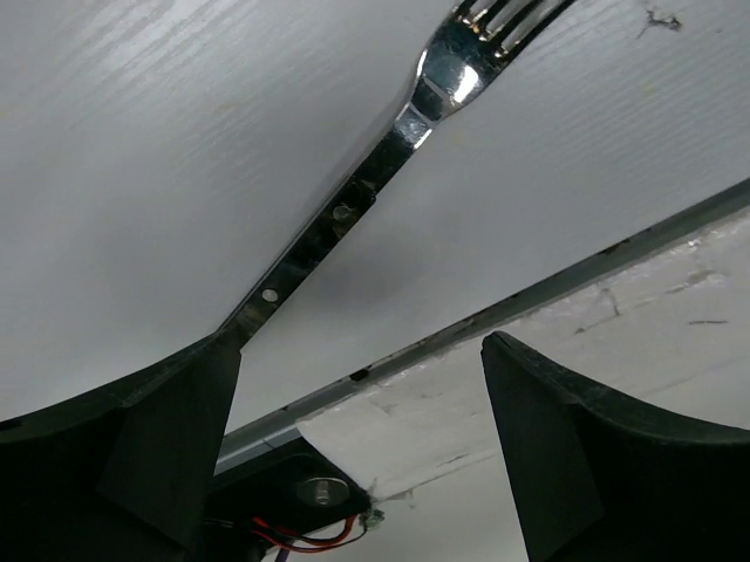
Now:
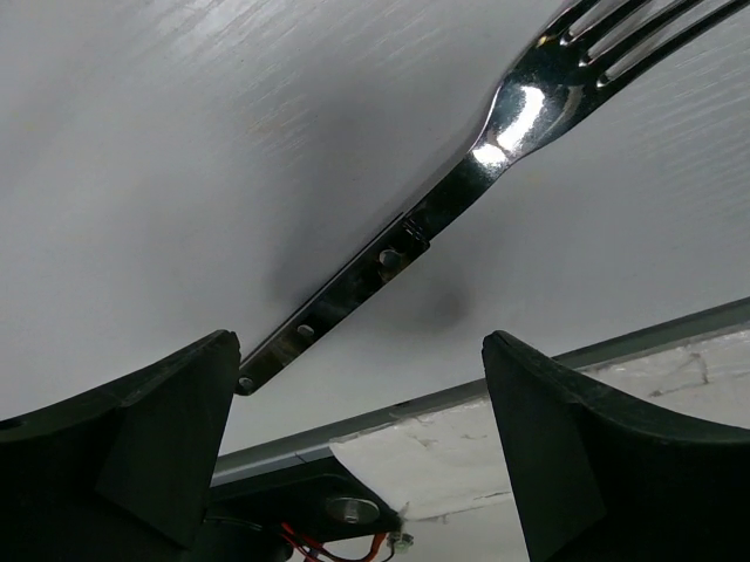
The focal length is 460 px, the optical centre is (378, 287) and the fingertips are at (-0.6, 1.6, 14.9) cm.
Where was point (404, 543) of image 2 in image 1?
[376, 519]
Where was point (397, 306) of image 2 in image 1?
[351, 265]
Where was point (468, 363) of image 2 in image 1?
[418, 320]
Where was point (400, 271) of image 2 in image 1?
[352, 225]
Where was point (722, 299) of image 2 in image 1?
[618, 237]
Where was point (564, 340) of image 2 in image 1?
[499, 287]
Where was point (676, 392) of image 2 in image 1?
[596, 327]
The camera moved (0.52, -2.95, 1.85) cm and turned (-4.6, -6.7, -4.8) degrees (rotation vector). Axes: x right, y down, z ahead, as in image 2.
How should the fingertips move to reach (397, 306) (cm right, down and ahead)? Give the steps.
In image 1: (351, 265)
Lens distortion: small
With the camera's turn undone = (351, 265) rotated by (4.6, 6.7, 4.8) degrees = (408, 228)
Parallax in y = 228 - 306 = -78 px
Pixels from centre = 228 - 287 = -59 px
Depth = (focal length · move down - pixels from centre · move ahead) / parallax = (460 · (-2.95) - (-59) · 1.85) / (-78) = (-1357 - (-109.15)) / (-78) = -1247.85 / (-78) = 16.0 cm
Right of the camera = (x - centre x) · depth / focal length = (397 - 378) · 16.0 / 460 = 0.7 cm
Down from the camera = (y - centre y) · depth / focal length = (306 - 287) · 16.0 / 460 = 0.7 cm
From the fingertips = (right, down, depth) - fingertips = (0.7, 0.7, 16.0) - (-0.6, 1.6, 14.9) = (1.3, -0.9, 1.1) cm
Between the fingers? maybe
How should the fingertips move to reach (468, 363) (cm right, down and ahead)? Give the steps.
In image 1: (418, 320)
Lens distortion: small
With the camera's turn undone = (418, 320) rotated by (4.6, 6.7, 4.8) degrees = (471, 289)
Parallax in y = 289 - 363 = -74 px
Pixels from centre = 289 - 287 = 2 px
Depth = (focal length · move down - pixels from centre · move ahead) / parallax = (460 · (-2.95) - 2 · 1.85) / (-74) = (-1357 - 3.7) / (-74) = -1360.7 / (-74) = 18.4 cm
Right of the camera = (x - centre x) · depth / focal length = (468 - 378) · 18.4 / 460 = 3.6 cm
Down from the camera = (y - centre y) · depth / focal length = (363 - 287) · 18.4 / 460 = 3.0 cm
From the fingertips = (right, down, depth) - fingertips = (3.6, 3.0, 18.4) - (-0.6, 1.6, 14.9) = (4.2, 1.4, 3.5) cm
Between the fingers? no
